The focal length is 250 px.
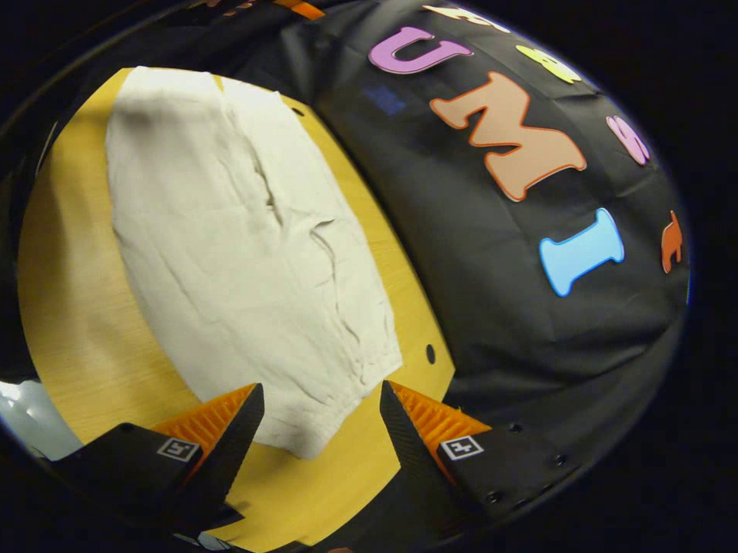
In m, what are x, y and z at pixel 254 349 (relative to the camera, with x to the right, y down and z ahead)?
(-0.117, 0.087, 0.224)

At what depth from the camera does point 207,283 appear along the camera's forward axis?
0.213 meters

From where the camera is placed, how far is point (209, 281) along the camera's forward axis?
21.6 cm

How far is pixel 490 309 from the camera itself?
0.579 metres

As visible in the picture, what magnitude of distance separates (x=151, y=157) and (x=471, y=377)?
0.903m

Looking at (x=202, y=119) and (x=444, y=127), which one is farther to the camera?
(x=444, y=127)

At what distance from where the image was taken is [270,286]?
27.9 cm

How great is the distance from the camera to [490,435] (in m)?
0.067

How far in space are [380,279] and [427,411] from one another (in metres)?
0.404

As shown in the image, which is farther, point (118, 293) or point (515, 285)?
point (515, 285)

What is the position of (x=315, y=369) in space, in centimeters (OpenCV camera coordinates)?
(-6.1, 12.9, 27.5)

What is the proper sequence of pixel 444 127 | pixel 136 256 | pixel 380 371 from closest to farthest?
pixel 136 256 < pixel 380 371 < pixel 444 127

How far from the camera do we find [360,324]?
1.269 feet

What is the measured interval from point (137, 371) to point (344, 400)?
9.86 inches

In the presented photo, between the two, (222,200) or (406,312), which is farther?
(406,312)

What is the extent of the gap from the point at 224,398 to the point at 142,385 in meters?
0.106

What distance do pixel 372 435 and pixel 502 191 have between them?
0.631 metres

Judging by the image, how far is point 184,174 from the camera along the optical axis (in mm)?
229

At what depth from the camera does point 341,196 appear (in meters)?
0.538

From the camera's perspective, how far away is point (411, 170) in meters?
0.608

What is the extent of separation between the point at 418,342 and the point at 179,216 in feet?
1.729

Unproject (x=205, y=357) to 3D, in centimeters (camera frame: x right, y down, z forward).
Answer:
(-14.7, 8.6, 17.8)

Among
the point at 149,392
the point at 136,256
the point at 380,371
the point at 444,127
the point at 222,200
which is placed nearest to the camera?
the point at 149,392
